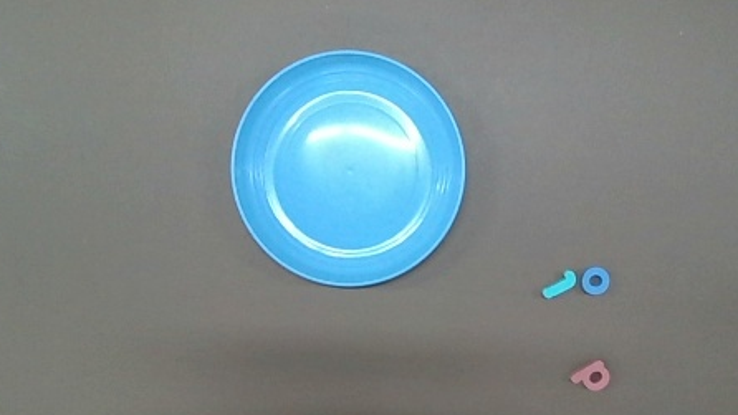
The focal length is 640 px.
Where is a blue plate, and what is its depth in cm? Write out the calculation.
Pixel: (349, 152)
Endpoints: (348, 52), (348, 285)
Size in the image = 285 - 52 = 233 px
Actual size ≈ 19.6 cm
Depth = focal length * actual size / size in the image = 640 * 19.6 / 233 = 53.8 cm
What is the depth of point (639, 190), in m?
0.565
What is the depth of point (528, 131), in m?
0.560
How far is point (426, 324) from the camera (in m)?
0.575
